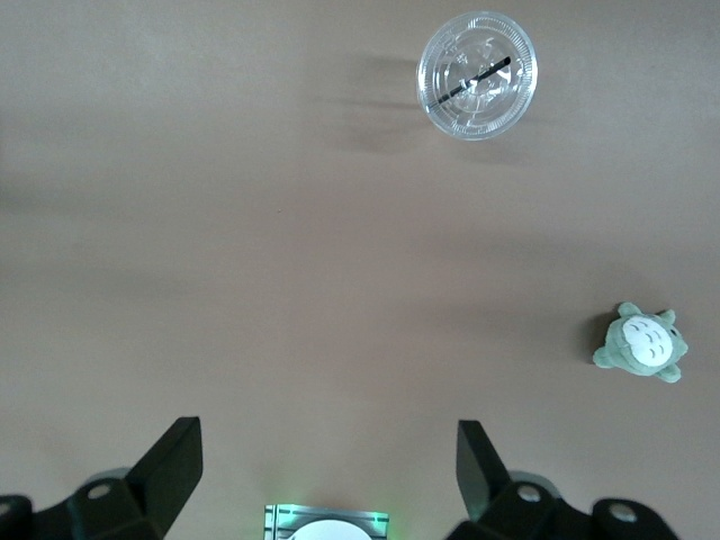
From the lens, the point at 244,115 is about 502 millimetres away.
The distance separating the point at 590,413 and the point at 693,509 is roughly 262 millimetres.
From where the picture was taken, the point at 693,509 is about 687 millimetres away.
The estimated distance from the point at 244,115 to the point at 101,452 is 548 millimetres.
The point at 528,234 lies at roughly 547 millimetres from the camera.
